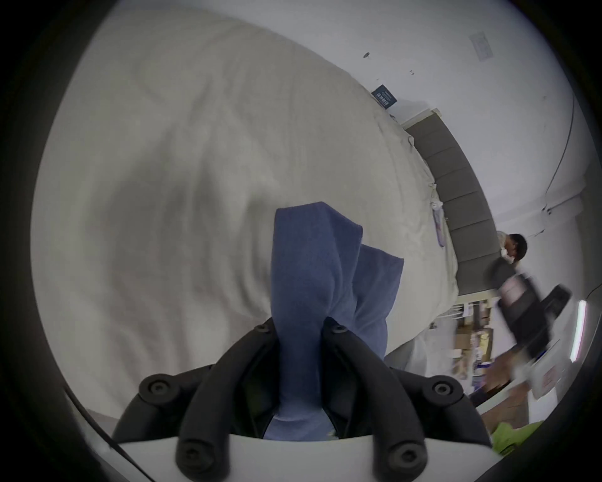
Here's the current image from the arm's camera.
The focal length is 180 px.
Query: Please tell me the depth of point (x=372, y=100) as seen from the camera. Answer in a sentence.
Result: Seen from the camera, point (x=372, y=100) lies at a depth of 687 millimeters.
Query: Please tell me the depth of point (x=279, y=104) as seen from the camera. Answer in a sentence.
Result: Seen from the camera, point (x=279, y=104) lies at a depth of 224 millimeters.
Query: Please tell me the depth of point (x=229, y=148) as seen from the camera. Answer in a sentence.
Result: Seen from the camera, point (x=229, y=148) lies at a depth of 161 millimeters.
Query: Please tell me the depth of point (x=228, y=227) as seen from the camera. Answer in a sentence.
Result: Seen from the camera, point (x=228, y=227) lies at a depth of 147 millimeters.
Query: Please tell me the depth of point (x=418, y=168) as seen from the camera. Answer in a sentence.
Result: Seen from the camera, point (x=418, y=168) lies at a depth of 714 millimeters.
